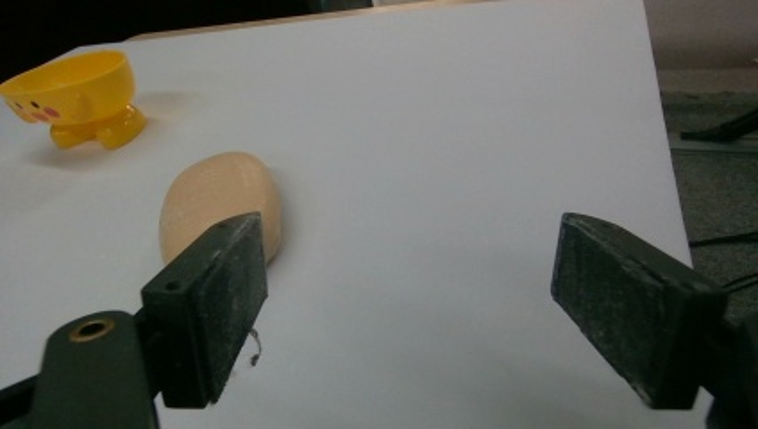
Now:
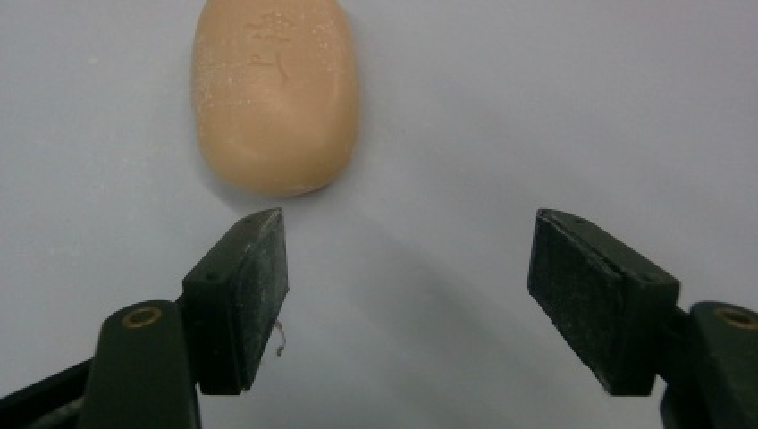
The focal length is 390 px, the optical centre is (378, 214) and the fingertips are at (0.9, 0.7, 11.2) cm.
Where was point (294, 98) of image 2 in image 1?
[223, 206]
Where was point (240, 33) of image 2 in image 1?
[188, 188]
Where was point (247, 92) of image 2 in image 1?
[191, 214]
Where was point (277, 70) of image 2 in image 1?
[211, 197]
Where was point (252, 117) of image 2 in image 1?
[195, 226]
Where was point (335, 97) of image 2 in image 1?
[254, 198]
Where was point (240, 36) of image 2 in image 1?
[188, 190]
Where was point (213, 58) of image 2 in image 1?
[171, 207]
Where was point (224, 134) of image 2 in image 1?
[177, 244]
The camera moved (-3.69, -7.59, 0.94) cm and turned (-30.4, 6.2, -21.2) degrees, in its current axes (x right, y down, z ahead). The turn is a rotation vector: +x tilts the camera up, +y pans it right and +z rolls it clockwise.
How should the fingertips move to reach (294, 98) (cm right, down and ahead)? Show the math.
Match in image 1: (223, 206)
Lens distortion: small
Without the rotation = (223, 206) rotated by (30.4, -6.2, 21.2) degrees = (192, -117)
Shift in y = -117 - 98 = -215 px
Pixels from centre = -117 - 214 = -331 px
Depth = (focal length * move down - pixels from centre * move ahead) / shift = (390 * (-7.59) - (-331) * 0.94) / (-215) = (-2960.1 - (-311.14)) / (-215) = -2648.96 / (-215) = 12.3 cm
Right of the camera = (x - centre x) * depth / focal length = (294 - 378) * 12.3 / 390 = -2.6 cm
Down from the camera = (y - centre y) * depth / focal length = (98 - 214) * 12.3 / 390 = -3.7 cm
From the fingertips = (right, down, depth) - fingertips = (-2.6, -3.7, 12.3) - (0.9, 0.7, 11.2) = (-3.5, -4.4, 1.1) cm
Is that point where the fingertips would close? no
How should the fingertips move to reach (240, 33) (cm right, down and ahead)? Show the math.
Match in image 1: (188, 188)
Lens distortion: small
Without the rotation = (188, 188) rotated by (30.4, -6.2, 21.2) degrees = (147, -170)
Shift in y = -170 - 33 = -203 px
Pixels from centre = -170 - 214 = -384 px
Depth = (focal length * move down - pixels from centre * move ahead) / shift = (390 * (-7.59) - (-384) * 0.94) / (-203) = (-2960.1 - (-360.96)) / (-203) = -2599.14 / (-203) = 12.8 cm
Right of the camera = (x - centre x) * depth / focal length = (240 - 378) * 12.8 / 390 = -4.5 cm
Down from the camera = (y - centre y) * depth / focal length = (33 - 214) * 12.8 / 390 = -5.9 cm
From the fingertips = (right, down, depth) - fingertips = (-4.5, -5.9, 12.8) - (0.9, 0.7, 11.2) = (-5.4, -6.6, 1.6) cm
Is that point where the fingertips would close? no
